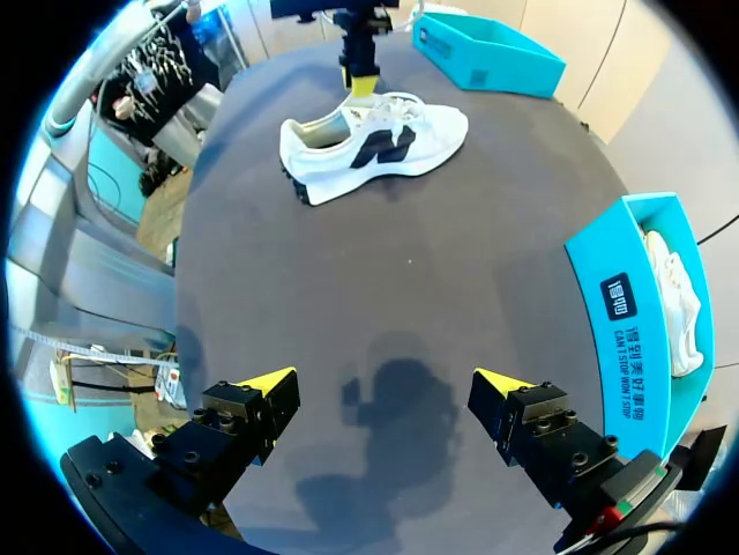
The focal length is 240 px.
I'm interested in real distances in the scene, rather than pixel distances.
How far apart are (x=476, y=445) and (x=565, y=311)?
21.7 centimetres

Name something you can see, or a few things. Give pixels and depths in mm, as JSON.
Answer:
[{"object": "sneaker", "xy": [370, 146], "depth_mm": 268}]

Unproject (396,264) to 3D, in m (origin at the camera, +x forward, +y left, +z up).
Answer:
(0.302, -0.013, 0.025)

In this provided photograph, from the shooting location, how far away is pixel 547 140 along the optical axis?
35.8cm

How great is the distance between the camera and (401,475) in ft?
0.763

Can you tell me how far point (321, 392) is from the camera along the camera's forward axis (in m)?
0.265

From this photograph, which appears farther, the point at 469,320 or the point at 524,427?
the point at 469,320

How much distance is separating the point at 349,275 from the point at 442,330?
13.2 centimetres

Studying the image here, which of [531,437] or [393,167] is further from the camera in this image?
[393,167]

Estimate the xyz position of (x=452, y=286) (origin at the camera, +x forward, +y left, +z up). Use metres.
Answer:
(0.292, -0.081, -0.002)

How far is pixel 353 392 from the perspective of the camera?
26.4 centimetres

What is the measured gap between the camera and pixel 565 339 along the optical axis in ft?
0.865

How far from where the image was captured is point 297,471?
23.6 centimetres

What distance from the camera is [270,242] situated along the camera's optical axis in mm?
320

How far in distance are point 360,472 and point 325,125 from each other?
0.455 metres

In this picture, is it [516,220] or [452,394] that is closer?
[452,394]

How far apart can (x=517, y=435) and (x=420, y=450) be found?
229 millimetres

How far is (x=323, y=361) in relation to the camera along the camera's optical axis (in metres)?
0.275
